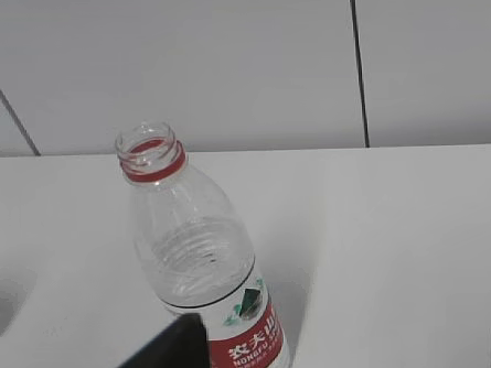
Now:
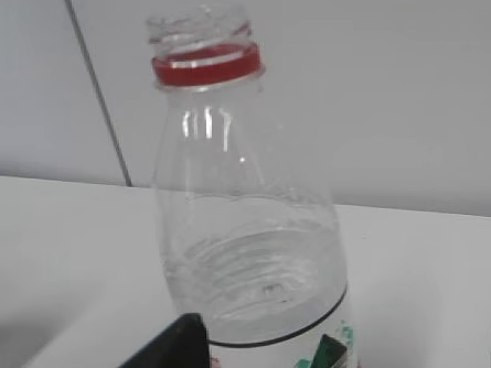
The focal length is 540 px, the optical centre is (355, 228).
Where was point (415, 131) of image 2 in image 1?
[285, 87]
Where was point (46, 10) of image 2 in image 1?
out of view
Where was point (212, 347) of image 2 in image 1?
[183, 309]
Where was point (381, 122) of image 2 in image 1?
[256, 82]
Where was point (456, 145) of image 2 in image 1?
[319, 96]
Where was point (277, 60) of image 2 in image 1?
[157, 36]
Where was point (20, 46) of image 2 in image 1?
out of view
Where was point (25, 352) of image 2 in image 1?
[8, 314]
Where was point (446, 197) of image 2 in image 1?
[318, 134]
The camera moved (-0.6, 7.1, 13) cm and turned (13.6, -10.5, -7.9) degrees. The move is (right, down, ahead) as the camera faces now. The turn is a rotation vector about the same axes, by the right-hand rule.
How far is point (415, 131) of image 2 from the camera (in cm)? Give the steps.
Same point in image 1: (285, 87)
Lens distortion: small
Corrected for the turn = (285, 87) rotated by (-13.6, 10.5, 7.9) degrees = (396, 217)
Shift in y = 217 − 131 = 86 px
Pixels from centre = 217 − 228 = -11 px
Depth = (focal length × move down − pixels from centre × move ahead) ÷ shift = (540 × 7.1 − (-11) × 13) ÷ 86 = (3834 − (-143)) ÷ 86 = 3977 ÷ 86 = 46.2 cm
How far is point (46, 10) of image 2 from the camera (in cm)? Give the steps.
Same point in image 1: out of view, so can't triangulate
Estimated depth ≈ 50.3 cm
